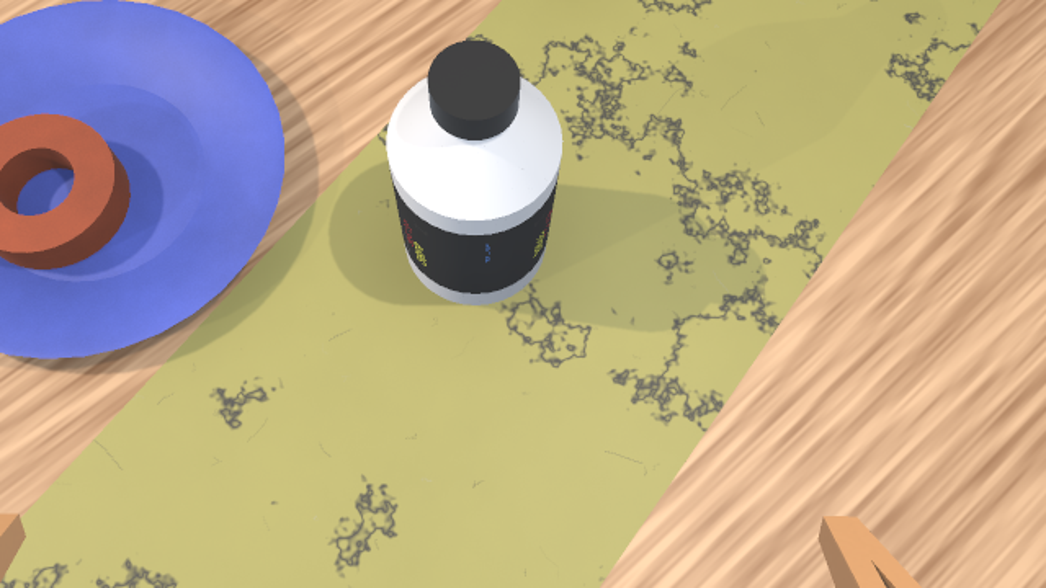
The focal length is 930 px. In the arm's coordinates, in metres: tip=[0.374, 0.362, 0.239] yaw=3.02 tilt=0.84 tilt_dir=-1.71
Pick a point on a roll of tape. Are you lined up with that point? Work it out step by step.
Roll of tape: pixel (85, 204)
Spot straight below the gripper: below the image
Error right in the image ~ -0.162 m
Error up in the image ~ 0.154 m
Image right, in the arm's axes = (cos(yaw), sin(yaw)) = (cos(3.02), sin(3.02)) = (-0.993, 0.121)
Image up, in the arm's axes = (-sin(yaw), cos(yaw)) = (-0.121, -0.993)
Move = error right * image right + error up * image up = -0.162 * (-0.993, 0.121) + 0.154 * (-0.121, -0.993) = (0.142, -0.173) m
New position = tip + move = (0.374, 0.362) + (0.142, -0.173) = (0.516, 0.189) m
Length of the move = sqrt(0.142**2 + (-0.173)**2) = 0.224 m
Lined up (within 0.02 m)? 0.224 >= 0.02, so no
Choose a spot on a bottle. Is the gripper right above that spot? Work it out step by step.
Bottle: pixel (474, 173)
Spot straight below the gripper: below the image
Error right in the image ~ 0.003 m
Error up in the image ~ 0.132 m
Image right, in the arm's axes = (cos(yaw), sin(yaw)) = (cos(3.02), sin(3.02)) = (-0.993, 0.121)
Image up, in the arm's axes = (-sin(yaw), cos(yaw)) = (-0.121, -0.993)
Move = error right * image right + error up * image up = 0.003 * (-0.993, 0.121) + 0.132 * (-0.121, -0.993) = (-0.019, -0.131) m
New position = tip + move = (0.374, 0.362) + (-0.019, -0.131) = (0.355, 0.231) m
Length of the move = sqrt((-0.019)**2 + (-0.131)**2) = 0.132 m
Lined up (within 0.02 m)? 0.132 >= 0.02, so no
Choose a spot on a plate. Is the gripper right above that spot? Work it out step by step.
Plate: pixel (172, 157)
Spot straight below the gripper: below the image
Error right in the image ~ -0.137 m
Error up in the image ~ 0.189 m
Image right, in the arm's axes = (cos(yaw), sin(yaw)) = (cos(3.02), sin(3.02)) = (-0.993, 0.121)
Image up, in the arm's axes = (-sin(yaw), cos(yaw)) = (-0.121, -0.993)
Move = error right * image right + error up * image up = -0.137 * (-0.993, 0.121) + 0.189 * (-0.121, -0.993) = (0.113, -0.204) m
New position = tip + move = (0.374, 0.362) + (0.113, -0.204) = (0.487, 0.158) m
Length of the move = sqrt(0.113**2 + (-0.204)**2) = 0.233 m
Lined up (within 0.02 m)? 0.233 >= 0.02, so no
